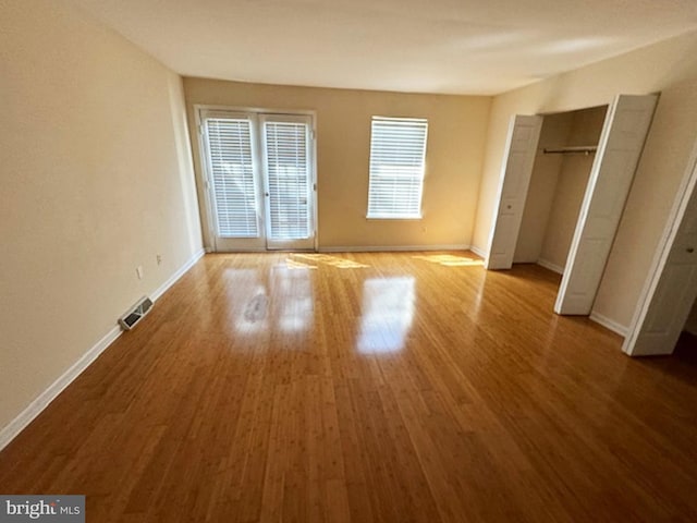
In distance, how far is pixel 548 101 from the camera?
3992mm

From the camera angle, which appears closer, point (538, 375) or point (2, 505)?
point (2, 505)

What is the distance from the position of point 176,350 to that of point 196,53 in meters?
3.14

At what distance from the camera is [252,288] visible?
155 inches

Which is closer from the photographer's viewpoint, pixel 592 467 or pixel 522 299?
pixel 592 467

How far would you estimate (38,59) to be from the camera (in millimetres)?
1971

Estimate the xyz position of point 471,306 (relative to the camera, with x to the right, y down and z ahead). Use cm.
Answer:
(142, 52, 357)

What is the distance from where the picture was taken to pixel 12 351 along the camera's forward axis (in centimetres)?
178

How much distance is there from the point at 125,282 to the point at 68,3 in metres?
2.19

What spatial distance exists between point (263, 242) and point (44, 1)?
145 inches

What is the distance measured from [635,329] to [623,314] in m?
0.47

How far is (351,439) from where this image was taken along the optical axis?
1817mm

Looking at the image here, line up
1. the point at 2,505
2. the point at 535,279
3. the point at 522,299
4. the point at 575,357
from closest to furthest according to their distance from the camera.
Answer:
the point at 2,505 < the point at 575,357 < the point at 522,299 < the point at 535,279

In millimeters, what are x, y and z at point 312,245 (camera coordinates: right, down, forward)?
(-653, -283, 5512)

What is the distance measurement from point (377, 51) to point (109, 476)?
389 centimetres

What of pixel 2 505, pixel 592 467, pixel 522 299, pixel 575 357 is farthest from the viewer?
pixel 522 299

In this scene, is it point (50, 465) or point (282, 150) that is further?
point (282, 150)

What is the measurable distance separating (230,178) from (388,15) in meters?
3.45

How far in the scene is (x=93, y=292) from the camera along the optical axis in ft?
8.13

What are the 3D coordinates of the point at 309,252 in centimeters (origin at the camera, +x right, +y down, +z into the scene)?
(-69, -17, 550)

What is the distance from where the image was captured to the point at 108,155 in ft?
8.84

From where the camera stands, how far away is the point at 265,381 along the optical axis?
2277mm

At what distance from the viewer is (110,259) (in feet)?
8.89
